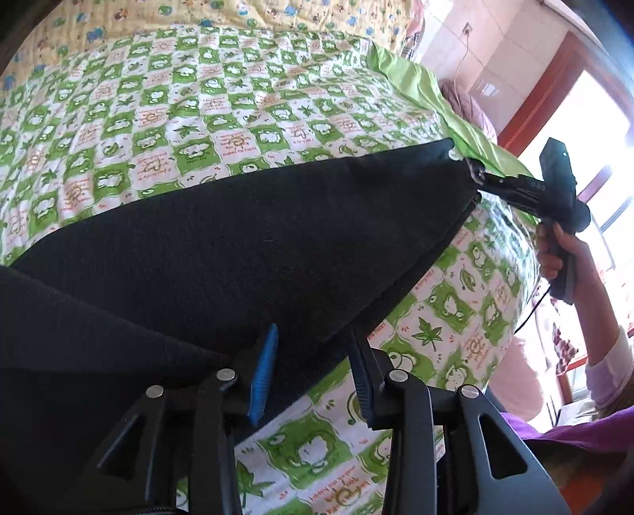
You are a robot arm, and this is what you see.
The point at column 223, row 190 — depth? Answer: 15.4 centimetres
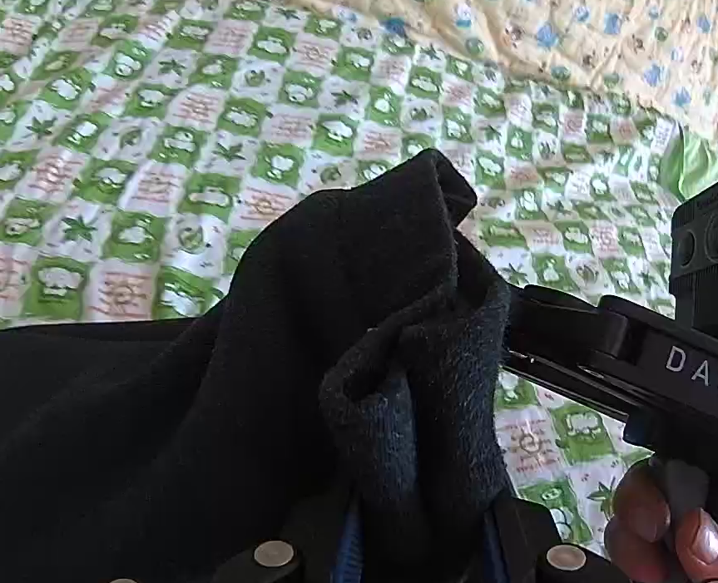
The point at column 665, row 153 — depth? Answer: 59.8 centimetres
